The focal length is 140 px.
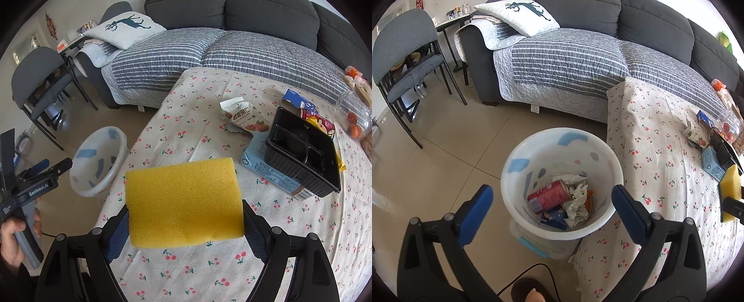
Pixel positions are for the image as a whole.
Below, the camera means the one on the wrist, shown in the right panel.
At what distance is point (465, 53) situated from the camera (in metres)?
0.53

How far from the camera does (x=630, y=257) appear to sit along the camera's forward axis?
4.56 inches

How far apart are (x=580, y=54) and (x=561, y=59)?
67 mm

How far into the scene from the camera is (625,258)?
119 mm

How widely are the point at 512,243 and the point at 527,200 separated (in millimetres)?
241

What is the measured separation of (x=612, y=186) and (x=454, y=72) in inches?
80.06

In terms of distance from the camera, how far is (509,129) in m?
0.68

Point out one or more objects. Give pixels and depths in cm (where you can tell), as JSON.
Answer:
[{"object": "red can", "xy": [549, 196], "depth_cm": 30.1}, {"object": "striped cover", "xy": [564, 62], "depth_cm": 43.8}, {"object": "grey chair", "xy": [403, 38]}, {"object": "white trash bin", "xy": [614, 162], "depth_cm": 20.9}, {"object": "blue carton", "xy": [554, 218], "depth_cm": 30.1}, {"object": "clear lidded box", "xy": [539, 249]}]

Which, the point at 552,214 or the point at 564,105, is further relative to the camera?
the point at 564,105

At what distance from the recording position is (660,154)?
206 mm

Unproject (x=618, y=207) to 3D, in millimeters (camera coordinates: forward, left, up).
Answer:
(90, -48, -45)

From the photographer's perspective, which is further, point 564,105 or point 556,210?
point 564,105

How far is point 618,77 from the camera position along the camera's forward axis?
399 millimetres

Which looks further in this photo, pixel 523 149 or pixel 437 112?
pixel 437 112

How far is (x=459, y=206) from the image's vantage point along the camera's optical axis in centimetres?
45.5

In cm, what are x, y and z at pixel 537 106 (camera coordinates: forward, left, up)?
(64.6, 6.7, 18.7)

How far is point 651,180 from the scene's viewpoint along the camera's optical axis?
181 millimetres

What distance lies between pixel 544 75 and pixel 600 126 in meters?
0.36
